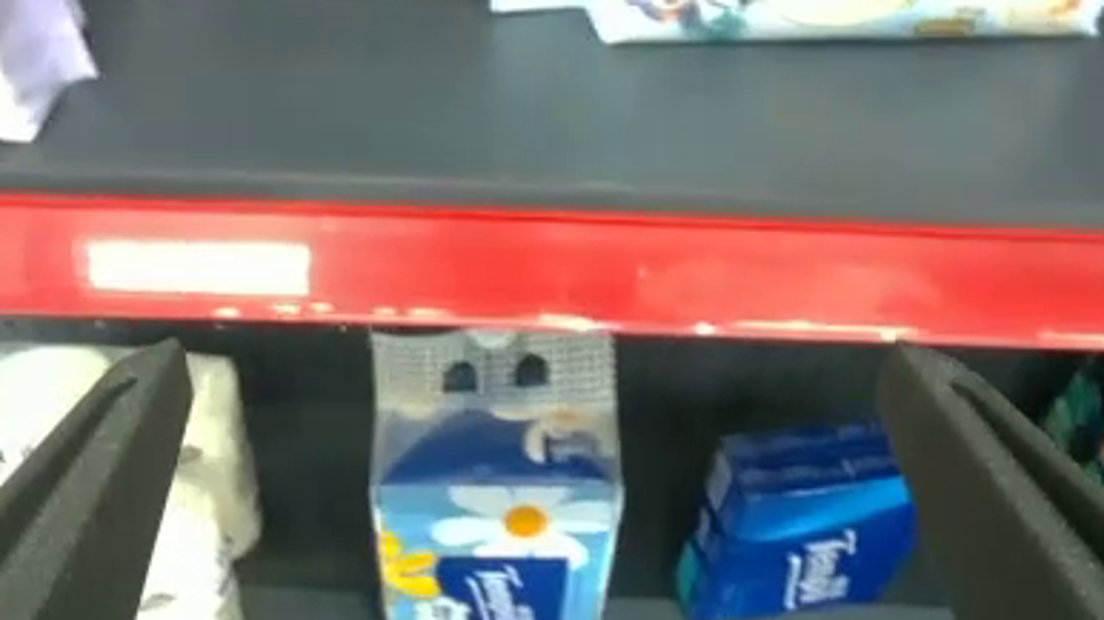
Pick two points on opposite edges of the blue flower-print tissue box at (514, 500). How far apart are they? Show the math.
Physical size ≈ 13.1 cm
Endpoints: (373, 500), (622, 500)
Apparent size = 622 - 373 = 249 px
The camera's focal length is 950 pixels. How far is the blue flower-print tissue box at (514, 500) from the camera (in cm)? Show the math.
Depth = focal length * physical size / apparent size = 950 * 13.1 / 249 = 50.0 cm
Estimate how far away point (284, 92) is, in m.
0.347
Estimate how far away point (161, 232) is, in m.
0.309
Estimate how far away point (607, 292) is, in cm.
31.2
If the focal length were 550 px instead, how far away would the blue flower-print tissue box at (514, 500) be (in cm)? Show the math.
Depth = focal length * physical size / apparent size = 550 * 13.1 / 249 = 28.9 cm
